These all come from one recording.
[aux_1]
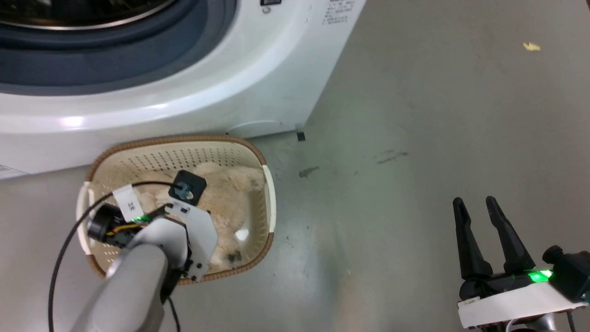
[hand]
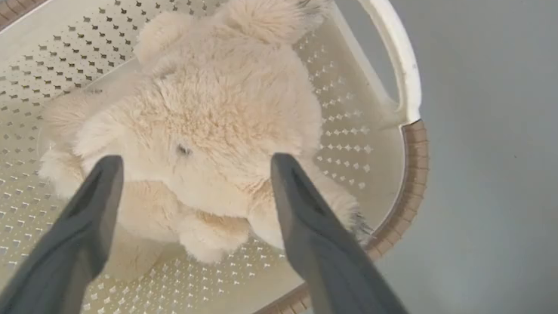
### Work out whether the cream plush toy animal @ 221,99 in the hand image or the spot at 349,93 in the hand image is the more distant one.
spot at 349,93 in the hand image

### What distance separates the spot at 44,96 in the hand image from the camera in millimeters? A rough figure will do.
288

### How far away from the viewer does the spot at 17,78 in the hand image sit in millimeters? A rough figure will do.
244

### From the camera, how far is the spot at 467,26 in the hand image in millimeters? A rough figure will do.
402

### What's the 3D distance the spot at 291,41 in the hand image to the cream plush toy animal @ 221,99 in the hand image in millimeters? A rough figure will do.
65

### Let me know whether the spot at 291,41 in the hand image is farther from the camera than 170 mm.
yes

